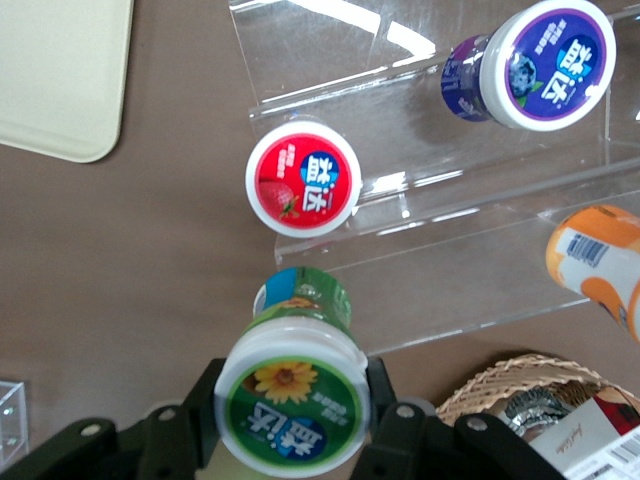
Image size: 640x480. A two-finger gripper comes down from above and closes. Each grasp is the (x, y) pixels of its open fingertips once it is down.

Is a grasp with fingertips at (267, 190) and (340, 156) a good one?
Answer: No

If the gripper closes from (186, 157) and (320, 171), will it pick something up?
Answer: No

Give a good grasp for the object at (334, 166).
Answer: [[234, 168], [373, 181]]

